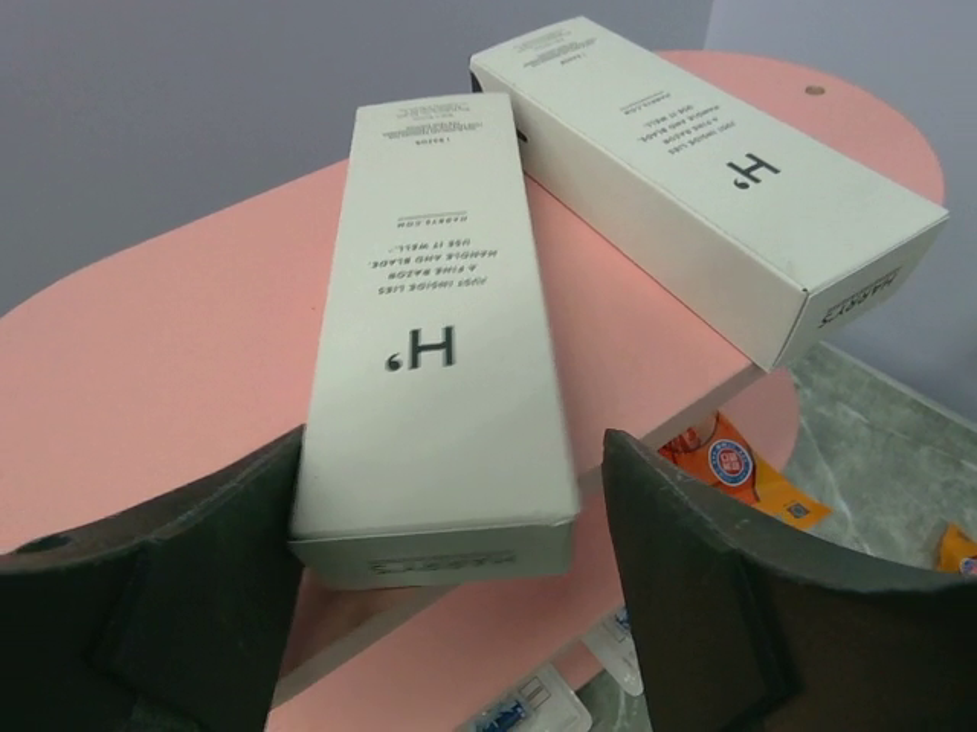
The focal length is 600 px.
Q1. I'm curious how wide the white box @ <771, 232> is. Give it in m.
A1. 0.067 m

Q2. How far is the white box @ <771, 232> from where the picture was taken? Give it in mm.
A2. 160 mm

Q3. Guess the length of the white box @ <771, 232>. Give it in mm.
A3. 168 mm

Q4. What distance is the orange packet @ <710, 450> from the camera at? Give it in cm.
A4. 31.3 cm

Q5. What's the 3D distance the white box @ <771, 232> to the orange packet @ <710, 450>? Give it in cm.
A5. 17.7 cm

